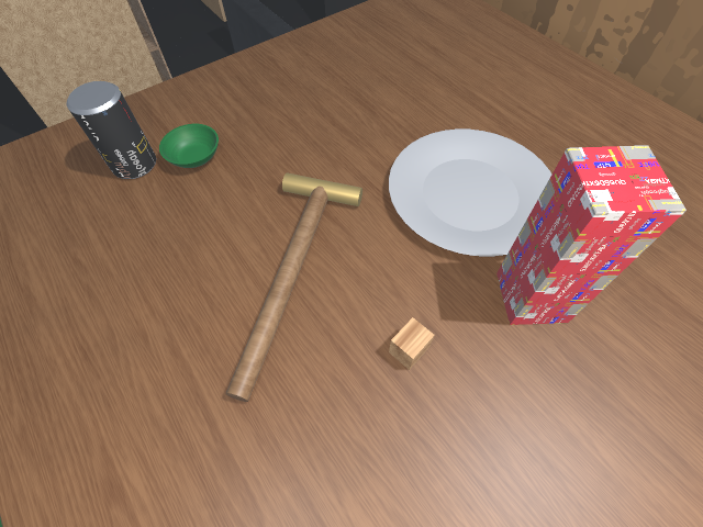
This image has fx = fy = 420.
Find the depth of the block located at 411,343. (Unit: centimetres) A rough figure will do. Just the number.
44
The plate located at 467,189 from the bowl located at 189,145, distance? (Unit: centimetres) A rough figure will do. Just the number.
43
Quick one: depth of the plate located at 467,189? (Unit: centimetres) A rough figure will do. Just the number.
60
